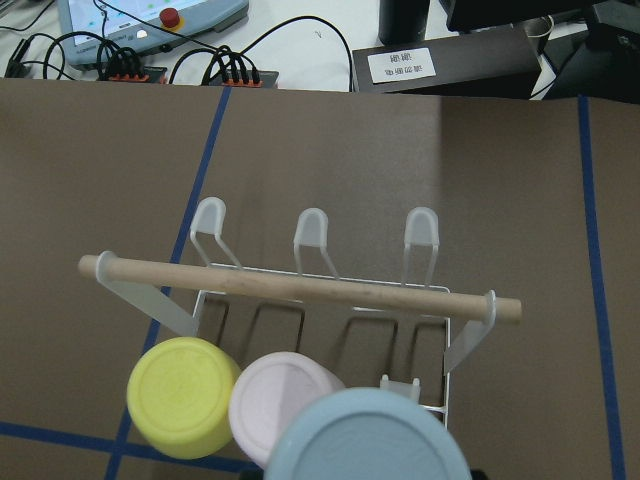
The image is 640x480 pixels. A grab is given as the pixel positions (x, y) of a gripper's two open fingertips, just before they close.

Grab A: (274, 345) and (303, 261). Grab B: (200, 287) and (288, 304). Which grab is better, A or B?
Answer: A

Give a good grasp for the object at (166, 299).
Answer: [[281, 331], [300, 273]]

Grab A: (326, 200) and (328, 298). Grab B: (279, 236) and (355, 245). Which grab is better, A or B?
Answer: B

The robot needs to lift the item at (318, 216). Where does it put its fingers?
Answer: [[286, 243], [347, 250]]

